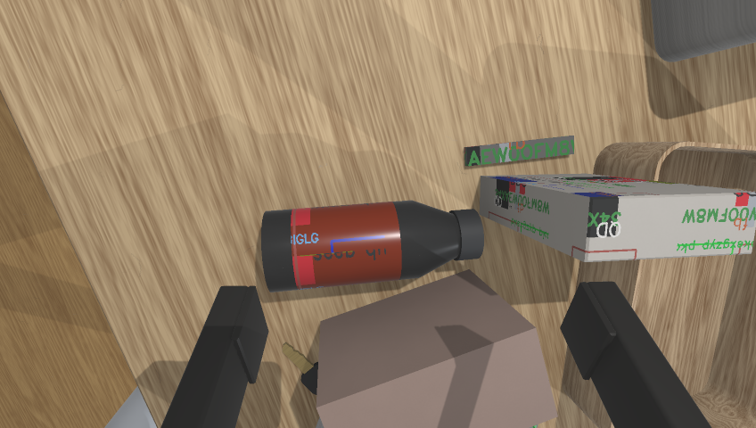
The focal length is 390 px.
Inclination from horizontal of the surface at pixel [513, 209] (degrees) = 90°
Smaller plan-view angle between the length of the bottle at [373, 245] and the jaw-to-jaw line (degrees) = 3°
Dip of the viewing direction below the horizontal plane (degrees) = 78°
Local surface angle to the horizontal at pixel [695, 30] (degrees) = 90°
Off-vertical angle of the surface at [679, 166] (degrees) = 90°
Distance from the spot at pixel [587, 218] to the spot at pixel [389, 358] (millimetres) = 109 mm
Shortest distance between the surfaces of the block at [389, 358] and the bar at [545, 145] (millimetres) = 69 mm
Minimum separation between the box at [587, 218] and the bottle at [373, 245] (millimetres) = 12 mm
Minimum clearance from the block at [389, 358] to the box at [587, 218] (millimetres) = 38 mm
